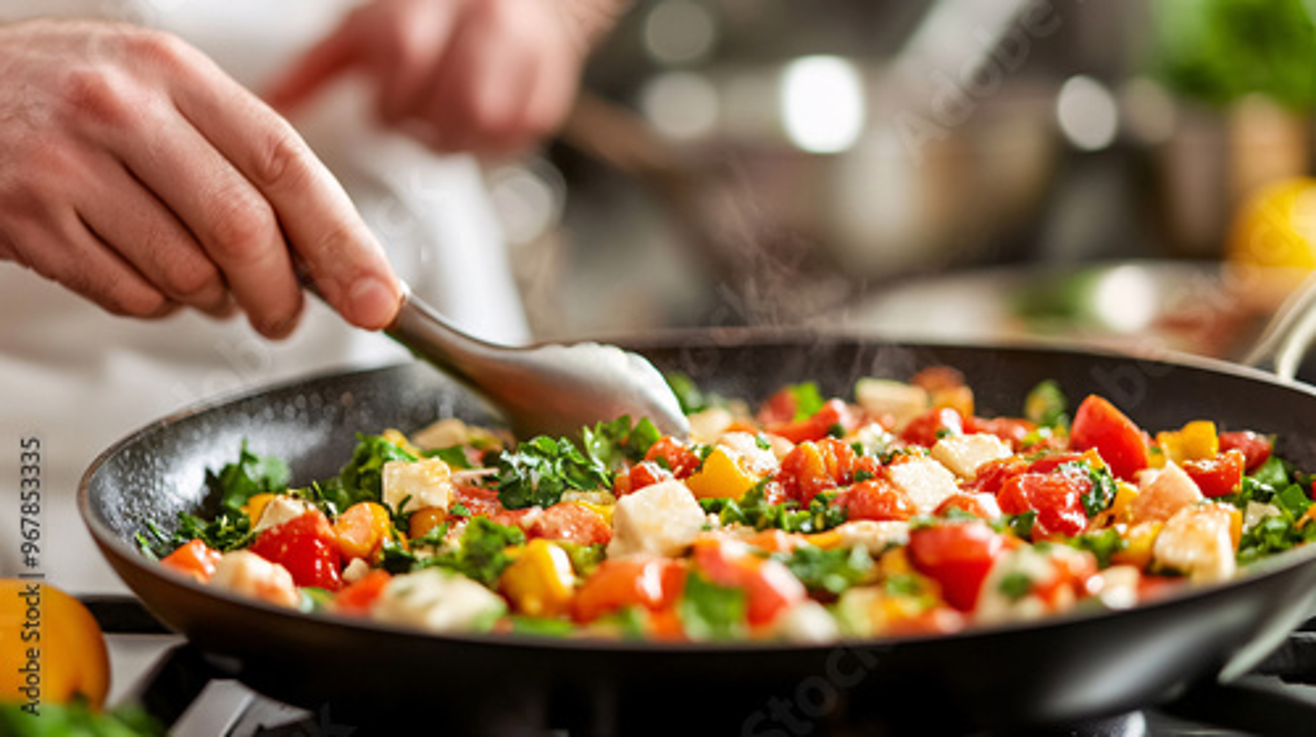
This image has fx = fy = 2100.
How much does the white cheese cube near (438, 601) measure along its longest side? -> Approximately 2.7 centimeters
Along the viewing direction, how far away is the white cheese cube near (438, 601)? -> Approximately 43.8 centimeters
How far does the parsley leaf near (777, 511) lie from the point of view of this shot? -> Approximately 51.2 centimeters
